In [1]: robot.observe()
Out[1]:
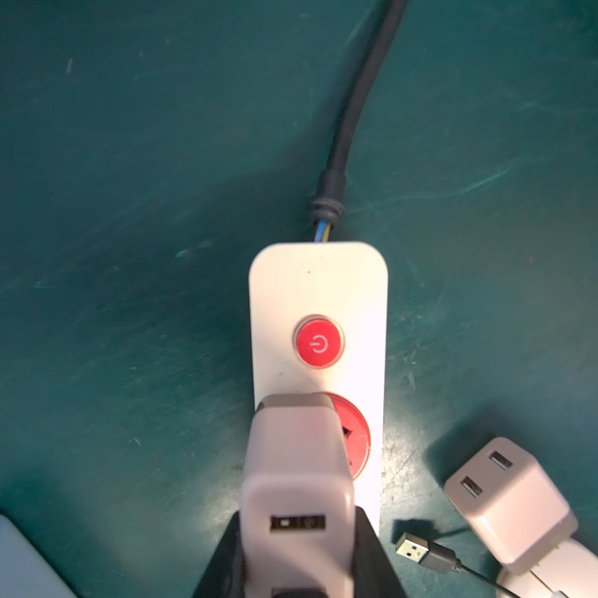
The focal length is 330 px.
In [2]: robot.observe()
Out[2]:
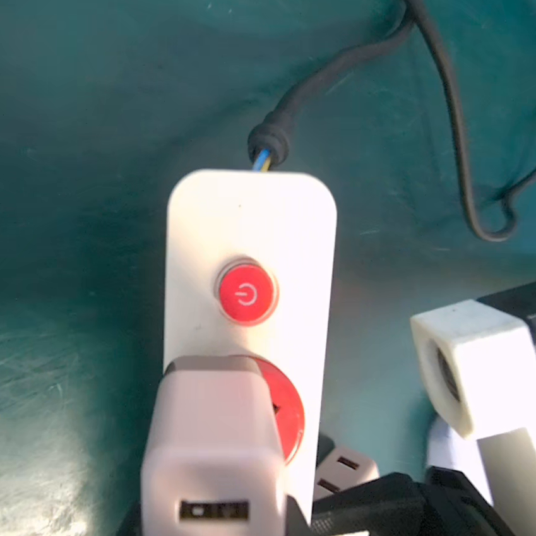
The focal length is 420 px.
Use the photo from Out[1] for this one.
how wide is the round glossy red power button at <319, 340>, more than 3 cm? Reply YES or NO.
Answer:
NO
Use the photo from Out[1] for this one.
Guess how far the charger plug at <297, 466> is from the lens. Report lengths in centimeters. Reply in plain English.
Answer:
Approximately 7.4 cm.
